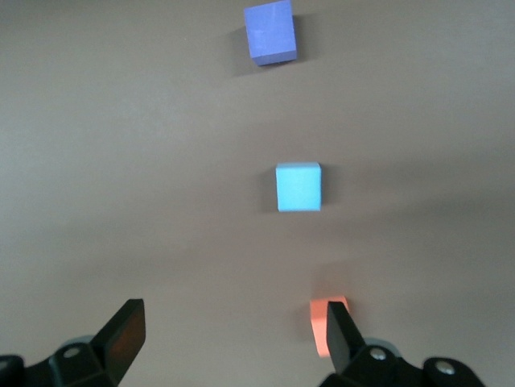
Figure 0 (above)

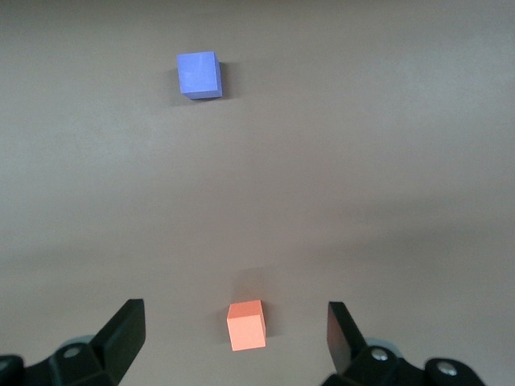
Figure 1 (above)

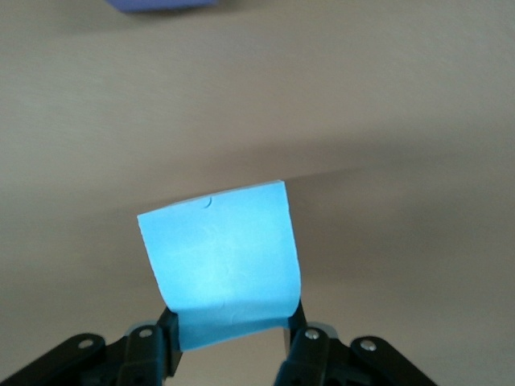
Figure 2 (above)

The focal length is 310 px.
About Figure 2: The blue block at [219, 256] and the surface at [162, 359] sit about 4 centimeters from each other.
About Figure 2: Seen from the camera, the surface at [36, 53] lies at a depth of 19 centimeters.
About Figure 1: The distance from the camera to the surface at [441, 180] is 57 centimeters.
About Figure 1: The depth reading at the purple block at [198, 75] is 49 centimeters.
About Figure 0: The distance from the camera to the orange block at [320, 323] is 48 centimeters.
